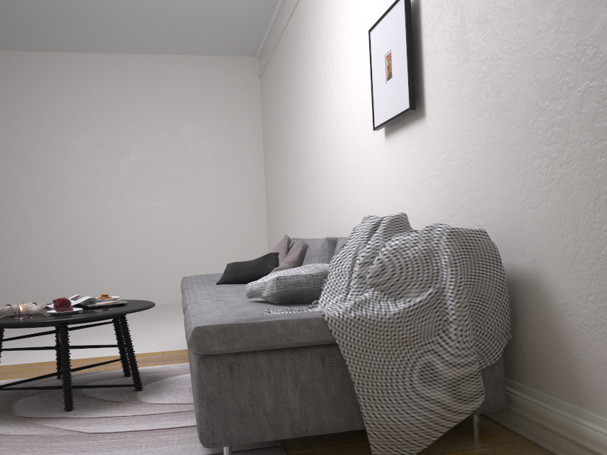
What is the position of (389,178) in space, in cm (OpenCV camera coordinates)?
(49, -28, 349)

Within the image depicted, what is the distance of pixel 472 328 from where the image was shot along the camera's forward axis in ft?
6.91

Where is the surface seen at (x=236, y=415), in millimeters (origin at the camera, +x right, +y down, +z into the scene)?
(-213, 596, 1947)

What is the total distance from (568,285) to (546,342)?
0.24 m

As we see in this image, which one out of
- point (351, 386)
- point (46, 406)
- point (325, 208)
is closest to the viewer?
point (351, 386)

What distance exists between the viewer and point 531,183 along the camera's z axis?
2085mm

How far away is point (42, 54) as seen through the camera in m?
7.76

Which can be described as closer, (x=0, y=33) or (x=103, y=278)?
(x=0, y=33)

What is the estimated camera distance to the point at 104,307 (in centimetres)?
332

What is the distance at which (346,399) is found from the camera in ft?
6.63

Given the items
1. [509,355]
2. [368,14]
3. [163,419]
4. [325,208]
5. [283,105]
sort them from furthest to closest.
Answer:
[283,105] > [325,208] > [368,14] > [163,419] > [509,355]

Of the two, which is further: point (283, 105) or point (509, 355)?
point (283, 105)

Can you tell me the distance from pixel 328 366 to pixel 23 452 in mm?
1206

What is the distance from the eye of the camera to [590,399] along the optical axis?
1818mm

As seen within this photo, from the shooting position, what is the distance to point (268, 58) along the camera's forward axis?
736 cm

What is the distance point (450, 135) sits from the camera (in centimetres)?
270

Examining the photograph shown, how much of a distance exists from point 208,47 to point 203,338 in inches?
258

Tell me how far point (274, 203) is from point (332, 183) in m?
2.84

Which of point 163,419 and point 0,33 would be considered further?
point 0,33

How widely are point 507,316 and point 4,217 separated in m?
7.00

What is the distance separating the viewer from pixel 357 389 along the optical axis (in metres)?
1.96

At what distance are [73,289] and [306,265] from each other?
570cm

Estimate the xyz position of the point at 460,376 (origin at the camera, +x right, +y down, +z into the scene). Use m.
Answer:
(0.50, 0.48, 1.94)
